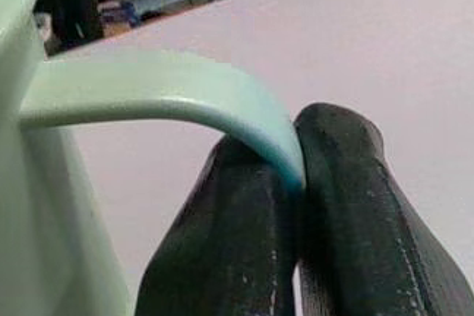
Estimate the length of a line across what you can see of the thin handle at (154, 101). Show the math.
True size: about 3.8 cm
Endpoints: (38, 73), (295, 135)
Size in pixels = sqrt((295 - 38)^2 + (135 - 73)^2) = 264 px
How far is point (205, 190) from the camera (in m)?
0.07
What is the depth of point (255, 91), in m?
0.08
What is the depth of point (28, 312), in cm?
9.0
